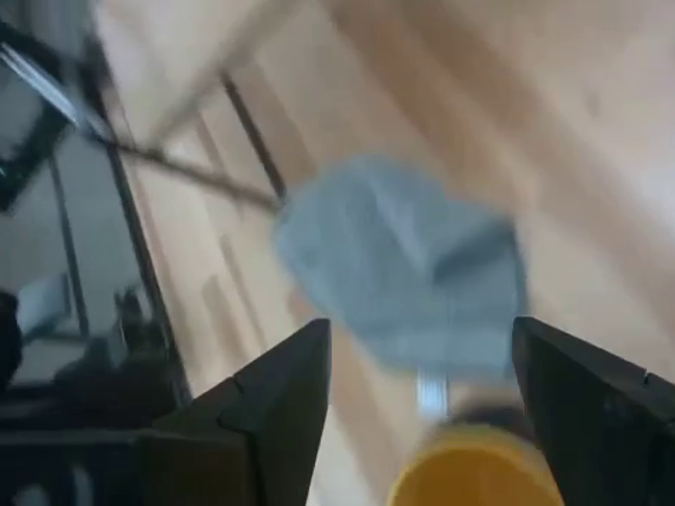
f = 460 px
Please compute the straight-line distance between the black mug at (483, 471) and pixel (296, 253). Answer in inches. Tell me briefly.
approx 8.1 inches
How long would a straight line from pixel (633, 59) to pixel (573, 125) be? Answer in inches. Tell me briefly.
About 2.1 inches, straight-line.
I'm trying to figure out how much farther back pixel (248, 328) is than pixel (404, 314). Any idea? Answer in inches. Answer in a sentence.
I'd say 4.1 inches.
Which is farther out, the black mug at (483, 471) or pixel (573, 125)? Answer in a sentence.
Pixel (573, 125) is farther.
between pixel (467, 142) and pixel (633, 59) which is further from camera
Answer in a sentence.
I think pixel (467, 142).
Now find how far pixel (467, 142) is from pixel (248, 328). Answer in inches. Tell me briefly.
Best guess: 9.9 inches.
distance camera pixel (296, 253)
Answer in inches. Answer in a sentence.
Pixel (296, 253) sits about 13.8 inches away.
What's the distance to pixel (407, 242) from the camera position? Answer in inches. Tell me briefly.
Somewhere near 12.1 inches.
